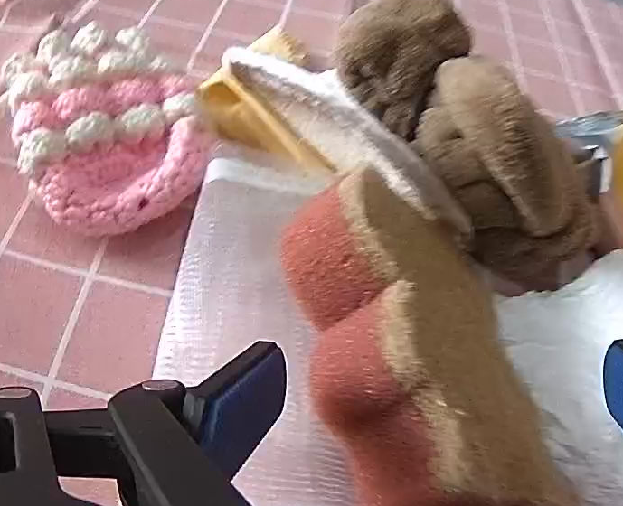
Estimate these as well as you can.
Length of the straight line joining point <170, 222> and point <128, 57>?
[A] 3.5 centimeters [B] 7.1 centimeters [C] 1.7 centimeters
[B]
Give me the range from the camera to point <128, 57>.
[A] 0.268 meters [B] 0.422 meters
[A]
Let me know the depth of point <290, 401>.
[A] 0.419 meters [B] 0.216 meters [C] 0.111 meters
[B]
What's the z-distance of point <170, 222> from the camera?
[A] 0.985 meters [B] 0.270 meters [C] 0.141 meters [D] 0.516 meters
[B]
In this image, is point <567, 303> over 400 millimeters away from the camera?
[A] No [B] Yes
[A]
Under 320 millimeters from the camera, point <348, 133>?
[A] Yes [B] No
[A]
